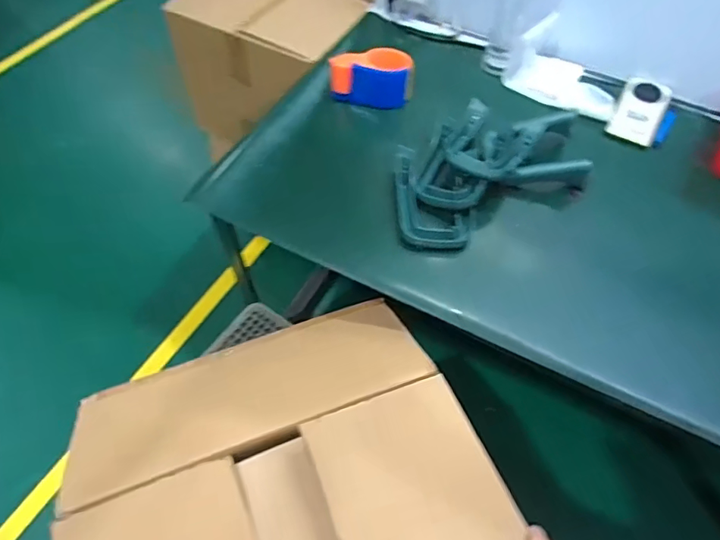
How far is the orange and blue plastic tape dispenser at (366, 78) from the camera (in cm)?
88.0
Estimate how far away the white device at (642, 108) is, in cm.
87.9
